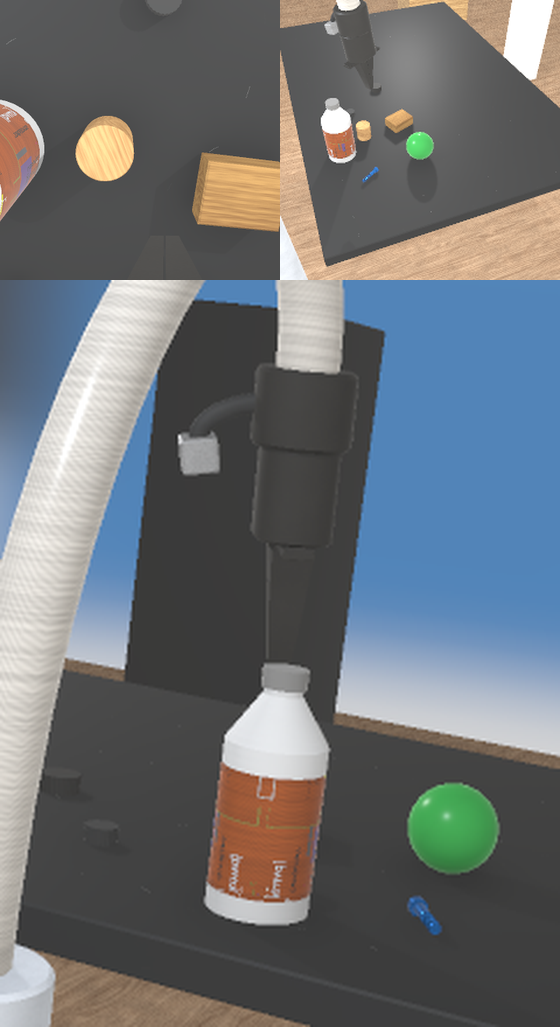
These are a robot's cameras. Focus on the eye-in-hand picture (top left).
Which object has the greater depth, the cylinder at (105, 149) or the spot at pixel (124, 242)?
The spot at pixel (124, 242) lies farther out.
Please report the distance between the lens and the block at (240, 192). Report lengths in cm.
Approximately 26.3 cm.
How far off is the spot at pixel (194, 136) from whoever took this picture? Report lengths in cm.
28.1 cm.
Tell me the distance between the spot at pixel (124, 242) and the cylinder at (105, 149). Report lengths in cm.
About 9.5 cm, straight-line.
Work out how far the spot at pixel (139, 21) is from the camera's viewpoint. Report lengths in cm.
Depth: 26.2 cm.
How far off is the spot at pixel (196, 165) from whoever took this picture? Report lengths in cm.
Roughly 28.6 cm from the viewpoint.
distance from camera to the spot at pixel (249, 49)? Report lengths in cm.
Its depth is about 26.9 cm.
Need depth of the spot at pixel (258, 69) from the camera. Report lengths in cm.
Somewhere near 27.2 cm.
